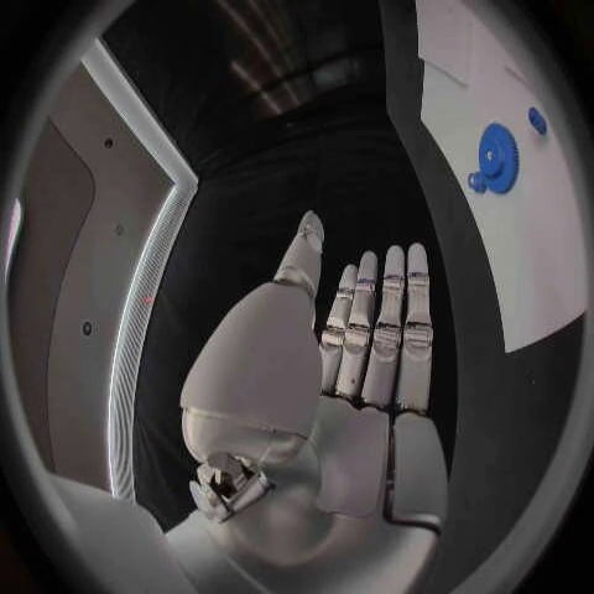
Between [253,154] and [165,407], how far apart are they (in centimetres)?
161.5

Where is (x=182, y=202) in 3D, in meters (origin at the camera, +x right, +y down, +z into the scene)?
(-1.078, -0.699, 1.243)

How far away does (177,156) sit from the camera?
3.671 ft

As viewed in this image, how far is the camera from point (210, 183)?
1.262m

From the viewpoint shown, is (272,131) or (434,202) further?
(272,131)

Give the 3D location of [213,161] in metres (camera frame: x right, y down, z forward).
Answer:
(-0.793, -1.000, 1.247)

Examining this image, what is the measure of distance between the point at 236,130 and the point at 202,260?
0.894 m

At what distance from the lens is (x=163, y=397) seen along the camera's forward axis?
811 millimetres

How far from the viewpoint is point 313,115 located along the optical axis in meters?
0.955

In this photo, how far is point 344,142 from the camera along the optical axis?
0.862m

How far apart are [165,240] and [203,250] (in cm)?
55.6

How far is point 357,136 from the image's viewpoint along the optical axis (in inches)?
33.42

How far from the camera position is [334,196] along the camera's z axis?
2.543ft

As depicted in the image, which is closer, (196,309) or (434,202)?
(434,202)

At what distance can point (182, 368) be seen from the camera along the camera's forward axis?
813 mm

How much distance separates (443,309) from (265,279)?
74.4 cm

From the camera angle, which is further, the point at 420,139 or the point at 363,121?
the point at 363,121
